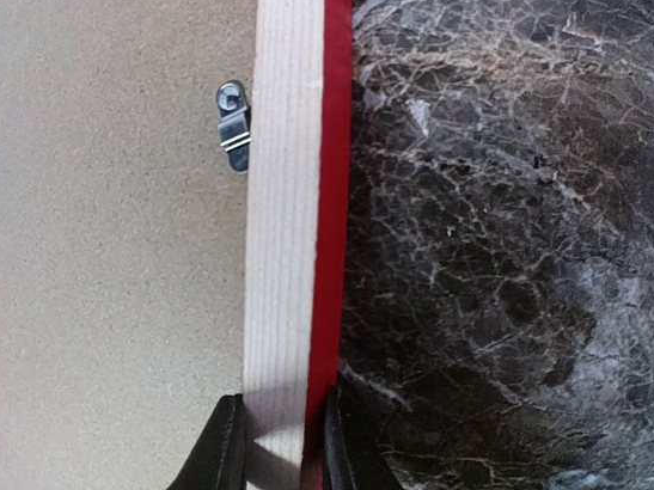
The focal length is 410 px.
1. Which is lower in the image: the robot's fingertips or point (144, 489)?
point (144, 489)
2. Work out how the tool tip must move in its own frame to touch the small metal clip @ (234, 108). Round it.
0.01 m to the left, 0.07 m up, 0.04 m forward
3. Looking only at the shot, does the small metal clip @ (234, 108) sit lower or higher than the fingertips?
higher
